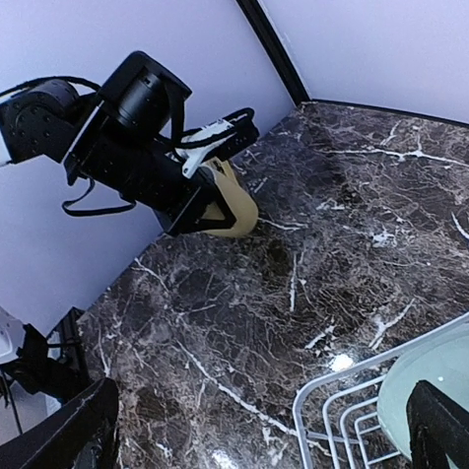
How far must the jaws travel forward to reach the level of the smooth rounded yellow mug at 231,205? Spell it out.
Thirteen inches.
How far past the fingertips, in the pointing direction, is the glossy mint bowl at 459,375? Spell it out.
Two inches.
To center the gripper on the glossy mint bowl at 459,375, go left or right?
Right.
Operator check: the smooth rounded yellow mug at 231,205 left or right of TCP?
Left.
